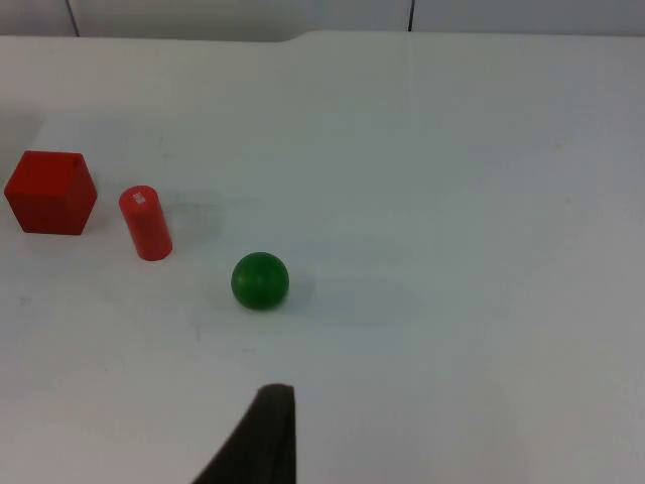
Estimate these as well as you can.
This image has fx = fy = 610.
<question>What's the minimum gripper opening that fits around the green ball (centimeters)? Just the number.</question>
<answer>4.3</answer>
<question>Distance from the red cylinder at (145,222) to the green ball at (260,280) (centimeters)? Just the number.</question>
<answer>10.1</answer>
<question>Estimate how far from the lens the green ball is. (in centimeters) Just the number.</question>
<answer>45.0</answer>
